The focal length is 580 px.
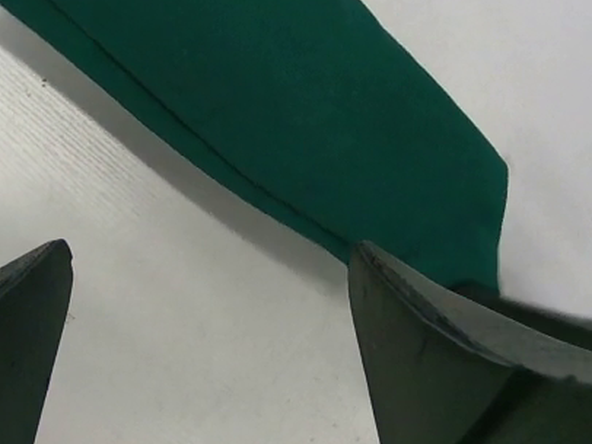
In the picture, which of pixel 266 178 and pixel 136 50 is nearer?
pixel 136 50

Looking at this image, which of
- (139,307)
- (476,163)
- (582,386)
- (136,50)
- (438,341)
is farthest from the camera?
(476,163)

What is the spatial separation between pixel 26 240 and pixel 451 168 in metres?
0.274

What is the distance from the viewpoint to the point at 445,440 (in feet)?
0.291

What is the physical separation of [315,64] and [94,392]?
0.239 meters

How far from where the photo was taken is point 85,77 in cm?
31.3

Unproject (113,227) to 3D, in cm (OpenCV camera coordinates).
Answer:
(-10.8, 0.4, 33.0)

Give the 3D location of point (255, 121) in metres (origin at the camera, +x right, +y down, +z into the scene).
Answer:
(-0.024, -0.061, 0.343)

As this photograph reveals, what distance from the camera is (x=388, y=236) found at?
37.6cm

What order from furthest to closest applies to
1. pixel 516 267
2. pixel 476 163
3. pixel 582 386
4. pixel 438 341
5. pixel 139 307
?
pixel 516 267
pixel 476 163
pixel 139 307
pixel 438 341
pixel 582 386

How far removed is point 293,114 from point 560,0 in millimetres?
290

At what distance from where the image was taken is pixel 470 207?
1.325 feet

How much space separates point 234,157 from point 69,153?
9.6cm

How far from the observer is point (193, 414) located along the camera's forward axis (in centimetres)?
36.8

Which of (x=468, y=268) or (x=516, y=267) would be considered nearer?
(x=468, y=268)

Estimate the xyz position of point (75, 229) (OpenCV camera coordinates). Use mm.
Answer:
(-127, 4, 319)

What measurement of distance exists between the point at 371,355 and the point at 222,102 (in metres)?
0.231

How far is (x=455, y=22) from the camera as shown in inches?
17.34

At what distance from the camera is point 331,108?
1.191ft

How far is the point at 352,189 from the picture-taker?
364mm

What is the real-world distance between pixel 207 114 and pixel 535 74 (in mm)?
299

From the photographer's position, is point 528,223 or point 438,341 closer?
point 438,341

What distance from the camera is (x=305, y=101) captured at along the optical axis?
1.160 feet
